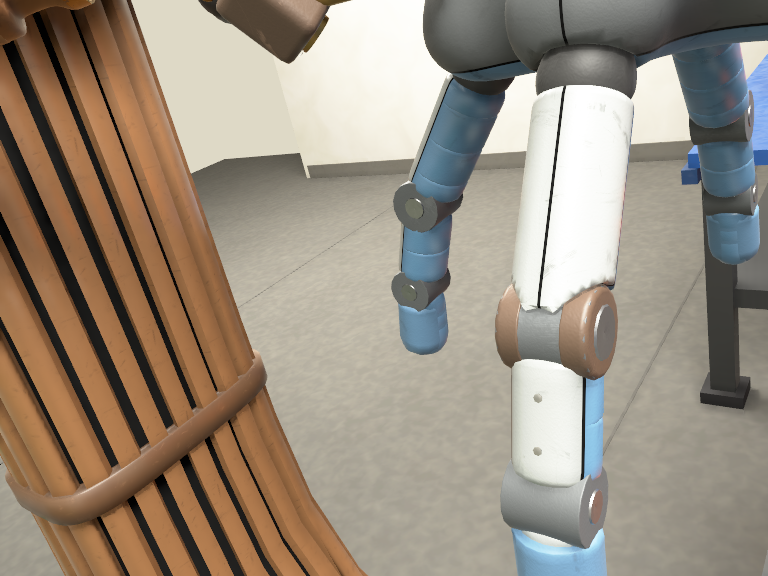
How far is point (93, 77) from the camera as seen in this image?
2.615 ft

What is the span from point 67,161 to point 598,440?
76.8 centimetres

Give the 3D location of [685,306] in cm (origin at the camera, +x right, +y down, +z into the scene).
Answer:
(118.2, 7.3, 265.5)

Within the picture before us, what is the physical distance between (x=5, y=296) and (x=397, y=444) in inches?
66.02

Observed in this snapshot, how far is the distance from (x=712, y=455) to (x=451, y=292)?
1.559 metres

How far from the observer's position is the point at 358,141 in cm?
569.5

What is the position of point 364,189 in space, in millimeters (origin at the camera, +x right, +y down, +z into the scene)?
(-155, -785, 5397)

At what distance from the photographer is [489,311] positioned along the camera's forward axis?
2995 mm

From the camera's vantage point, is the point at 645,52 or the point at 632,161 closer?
the point at 645,52

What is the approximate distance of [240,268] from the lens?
4317mm

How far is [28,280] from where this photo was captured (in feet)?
2.548

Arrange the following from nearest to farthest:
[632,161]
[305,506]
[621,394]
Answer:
[305,506] < [621,394] < [632,161]

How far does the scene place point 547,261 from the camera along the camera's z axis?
151 millimetres

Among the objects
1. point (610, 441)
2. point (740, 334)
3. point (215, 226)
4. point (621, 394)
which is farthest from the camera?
point (215, 226)

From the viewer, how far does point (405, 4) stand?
488.4cm

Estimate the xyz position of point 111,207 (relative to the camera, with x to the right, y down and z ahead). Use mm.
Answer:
(-342, -101, 850)

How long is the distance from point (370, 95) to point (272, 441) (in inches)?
184.89

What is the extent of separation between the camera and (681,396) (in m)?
2.160

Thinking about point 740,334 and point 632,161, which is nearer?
point 740,334

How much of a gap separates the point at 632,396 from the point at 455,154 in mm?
2150

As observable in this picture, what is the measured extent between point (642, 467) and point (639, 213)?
2.043m

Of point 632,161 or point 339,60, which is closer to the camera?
point 632,161

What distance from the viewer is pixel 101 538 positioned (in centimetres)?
87.1
